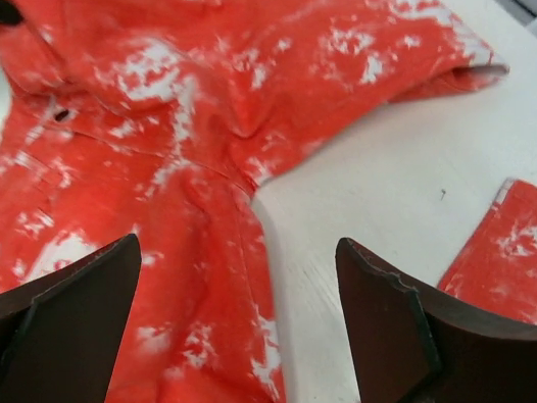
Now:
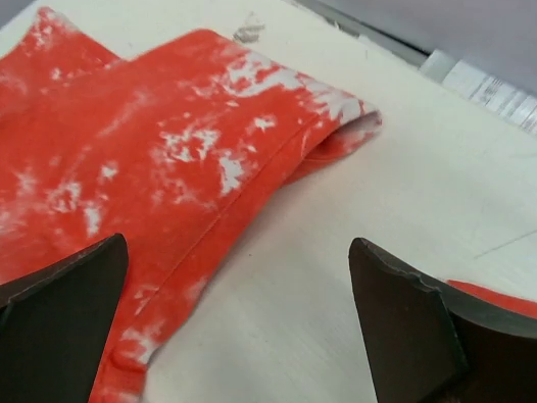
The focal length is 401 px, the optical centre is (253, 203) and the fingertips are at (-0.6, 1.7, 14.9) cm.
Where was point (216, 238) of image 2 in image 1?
[342, 114]
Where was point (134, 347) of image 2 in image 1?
[254, 170]
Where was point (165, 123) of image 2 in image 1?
[336, 21]
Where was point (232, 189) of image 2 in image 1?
[369, 81]
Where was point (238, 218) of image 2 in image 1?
[364, 104]
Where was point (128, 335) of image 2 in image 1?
[252, 161]
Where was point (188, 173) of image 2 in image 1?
[340, 60]
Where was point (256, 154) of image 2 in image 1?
[396, 62]
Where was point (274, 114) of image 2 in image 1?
[421, 38]
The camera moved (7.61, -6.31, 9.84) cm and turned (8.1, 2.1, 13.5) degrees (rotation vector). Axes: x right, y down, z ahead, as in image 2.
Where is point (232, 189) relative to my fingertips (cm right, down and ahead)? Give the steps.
In image 1: (369, 81)
Lens distortion: small
Corrected for the turn = (369, 81) rotated by (-8.1, -2.1, -13.5) degrees = (326, 120)
Shift in x = 326 − 232 = 94 px
Pixels from centre = 326 − 253 = 73 px
Depth = (focal length × move right − pixels from centre × move ahead) / shift = (401 × 7.61 − 73 × 9.84) / 94 = (3051.61 − 718.32) / 94 = 2333.29 / 94 = 24.8 cm
Right of the camera = (x − centre x) × depth / focal length = (232 − 253) × 24.8 / 401 = -1.3 cm
Down from the camera = (y − centre y) × depth / focal length = (189 − 203) × 24.8 / 401 = -0.9 cm
Offset = (right, down, depth) − fingertips = (-1.3, -0.9, 24.8) − (-0.6, 1.7, 14.9) = (-0.7, -2.6, 9.9) cm
Would the fingertips close on that exact spot? no
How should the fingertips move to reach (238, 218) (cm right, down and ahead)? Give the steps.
In image 1: (364, 104)
Lens distortion: small
Corrected for the turn = (364, 104) rotated by (-8.1, -2.1, -13.5) degrees = (327, 142)
Shift in x = 327 − 238 = 89 px
Pixels from centre = 327 − 253 = 74 px
Depth = (focal length × move right − pixels from centre × move ahead) / shift = (401 × 7.61 − 74 × 9.84) / 89 = (3051.61 − 728.16) / 89 = 2323.45 / 89 = 26.1 cm
Right of the camera = (x − centre x) × depth / focal length = (238 − 253) × 26.1 / 401 = -1.0 cm
Down from the camera = (y − centre y) × depth / focal length = (218 − 203) × 26.1 / 401 = 1.0 cm
Offset = (right, down, depth) − fingertips = (-1.0, 1.0, 26.1) − (-0.6, 1.7, 14.9) = (-0.4, -0.7, 11.2) cm
Would the fingertips close on that exact spot? no
